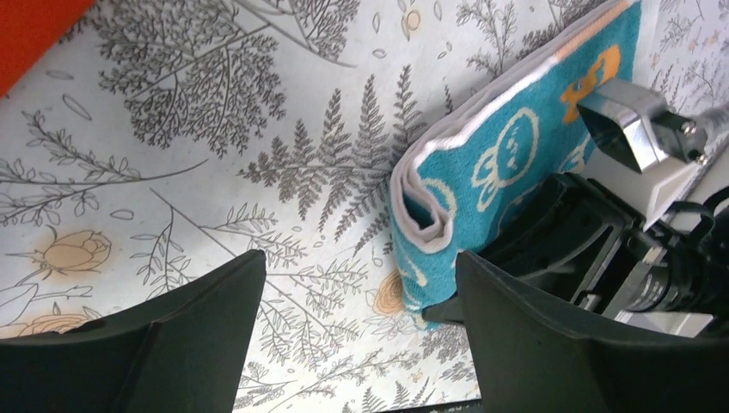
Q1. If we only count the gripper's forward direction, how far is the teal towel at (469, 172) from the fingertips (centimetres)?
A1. Around 6.1cm to go.

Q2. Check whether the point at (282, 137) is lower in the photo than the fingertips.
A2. No.

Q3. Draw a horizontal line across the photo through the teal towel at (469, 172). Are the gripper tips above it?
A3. No.

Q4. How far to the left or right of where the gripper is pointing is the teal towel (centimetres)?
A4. Something like 5.8cm right.

